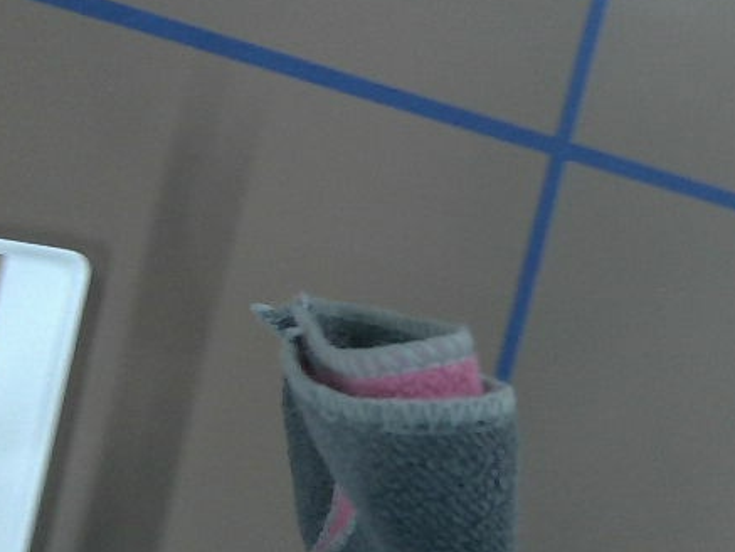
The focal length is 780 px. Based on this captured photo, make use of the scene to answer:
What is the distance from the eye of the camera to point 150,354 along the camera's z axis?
381mm

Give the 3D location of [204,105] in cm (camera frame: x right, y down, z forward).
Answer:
(-7.8, -8.2, 37.7)

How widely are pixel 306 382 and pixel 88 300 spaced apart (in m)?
0.264

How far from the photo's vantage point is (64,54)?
361 mm

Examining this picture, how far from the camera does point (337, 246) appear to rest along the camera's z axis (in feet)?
1.310

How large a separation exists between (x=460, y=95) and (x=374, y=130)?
5.1 cm

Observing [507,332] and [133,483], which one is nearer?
[133,483]

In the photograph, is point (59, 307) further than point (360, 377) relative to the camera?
Yes

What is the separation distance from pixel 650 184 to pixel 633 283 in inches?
2.29

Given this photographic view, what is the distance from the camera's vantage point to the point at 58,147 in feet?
1.193

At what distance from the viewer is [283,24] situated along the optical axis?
383 mm

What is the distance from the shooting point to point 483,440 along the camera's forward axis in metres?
0.124

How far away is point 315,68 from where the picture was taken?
389mm

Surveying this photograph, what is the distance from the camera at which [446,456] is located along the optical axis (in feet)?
0.406

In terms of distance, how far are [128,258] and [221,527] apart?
0.460ft

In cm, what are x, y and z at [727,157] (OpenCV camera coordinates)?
(21.4, -7.0, 45.2)

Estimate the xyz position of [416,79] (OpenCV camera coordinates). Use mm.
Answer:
(25, -102, 402)

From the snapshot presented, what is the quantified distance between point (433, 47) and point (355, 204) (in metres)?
0.092

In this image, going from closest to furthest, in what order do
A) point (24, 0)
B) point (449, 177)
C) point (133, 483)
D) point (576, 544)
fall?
point (24, 0), point (133, 483), point (449, 177), point (576, 544)

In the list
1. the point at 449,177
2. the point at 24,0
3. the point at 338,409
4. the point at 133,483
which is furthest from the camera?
the point at 449,177

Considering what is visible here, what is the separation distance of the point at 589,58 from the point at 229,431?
10.90 inches

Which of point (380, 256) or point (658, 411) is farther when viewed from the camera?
point (658, 411)

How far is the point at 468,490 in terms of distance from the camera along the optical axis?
12.5 centimetres
